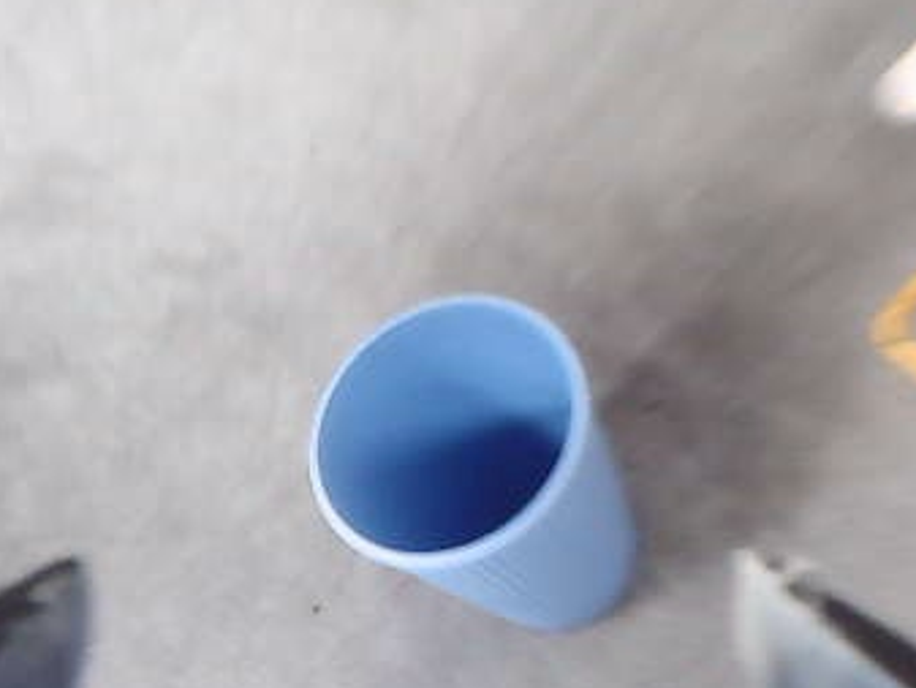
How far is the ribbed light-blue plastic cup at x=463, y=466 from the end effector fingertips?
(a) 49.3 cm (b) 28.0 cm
b
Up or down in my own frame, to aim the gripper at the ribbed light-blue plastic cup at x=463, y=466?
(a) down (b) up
a
